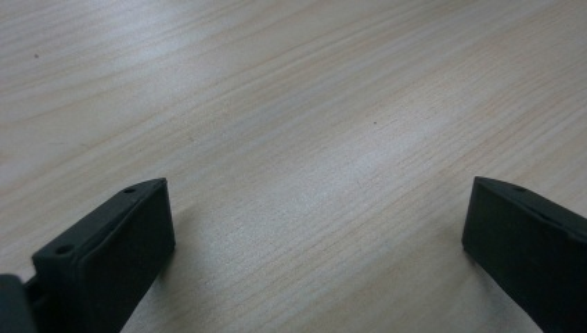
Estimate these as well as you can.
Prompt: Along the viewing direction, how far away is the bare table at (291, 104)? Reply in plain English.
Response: The camera is 0.107 m from the bare table at (291, 104).

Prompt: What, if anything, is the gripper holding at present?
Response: Nothing

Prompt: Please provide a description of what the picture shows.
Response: The picture shows two dark gripper fingers, spread apart, above a pale surface with a wood-grain pattern and no other objects on it.

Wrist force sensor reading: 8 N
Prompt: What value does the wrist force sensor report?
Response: The wrist force sensor reports 8 N.

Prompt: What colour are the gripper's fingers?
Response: Black

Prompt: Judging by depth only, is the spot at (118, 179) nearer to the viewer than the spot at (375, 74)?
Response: yep

